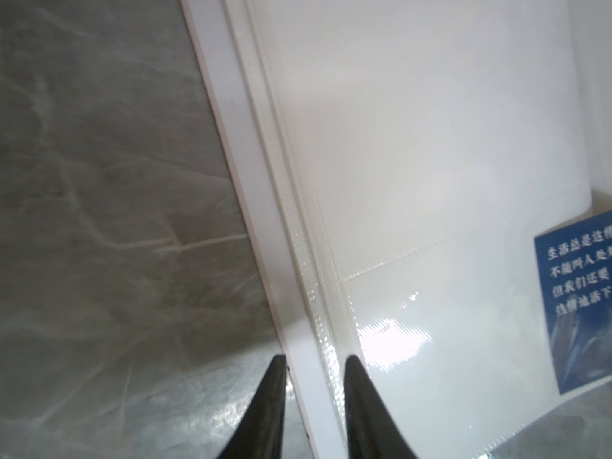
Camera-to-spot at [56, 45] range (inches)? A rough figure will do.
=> approximately 4 inches
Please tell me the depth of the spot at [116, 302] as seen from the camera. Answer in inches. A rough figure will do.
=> approximately 4 inches
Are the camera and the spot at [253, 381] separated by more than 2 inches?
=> yes
